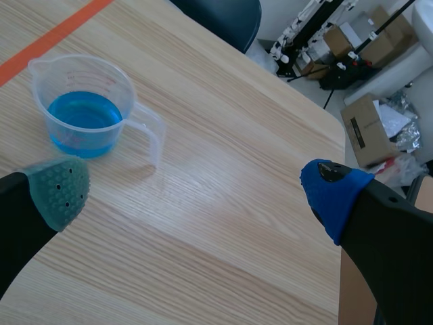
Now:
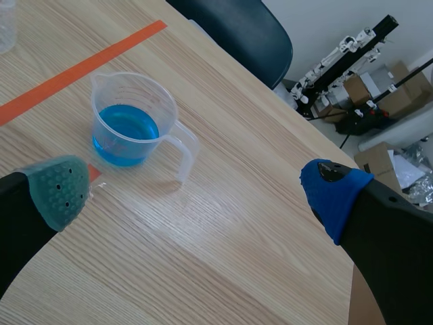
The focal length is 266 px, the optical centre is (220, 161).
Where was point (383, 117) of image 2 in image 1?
[366, 67]
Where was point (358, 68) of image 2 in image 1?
[336, 18]
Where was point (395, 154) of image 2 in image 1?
[380, 103]
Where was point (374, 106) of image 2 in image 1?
[356, 57]
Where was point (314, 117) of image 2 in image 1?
[297, 76]
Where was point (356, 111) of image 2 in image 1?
[338, 64]
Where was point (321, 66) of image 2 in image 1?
[298, 20]
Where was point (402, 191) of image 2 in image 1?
[390, 140]
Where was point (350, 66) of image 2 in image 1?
[328, 17]
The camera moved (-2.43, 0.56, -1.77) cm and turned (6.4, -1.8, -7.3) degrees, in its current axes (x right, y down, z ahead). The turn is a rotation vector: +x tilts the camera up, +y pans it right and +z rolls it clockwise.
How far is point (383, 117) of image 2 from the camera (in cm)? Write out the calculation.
Same point in image 1: (366, 67)
Lens distortion: small
Without the rotation = (366, 67) rotated by (-6.4, 1.8, 7.3) degrees = (382, 117)
Disparity in x = 382 − 383 = -1 px, too small to triangulate
Depth by eye ≈ 214.1 cm
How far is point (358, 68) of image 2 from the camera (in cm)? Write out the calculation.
Same point in image 1: (336, 18)
Lens distortion: small
Without the rotation = (336, 18) rotated by (-6.4, 1.8, 7.3) degrees = (355, 68)
Disparity in x = 355 − 358 = -3 px, too small to triangulate
Depth by eye ≈ 177.9 cm
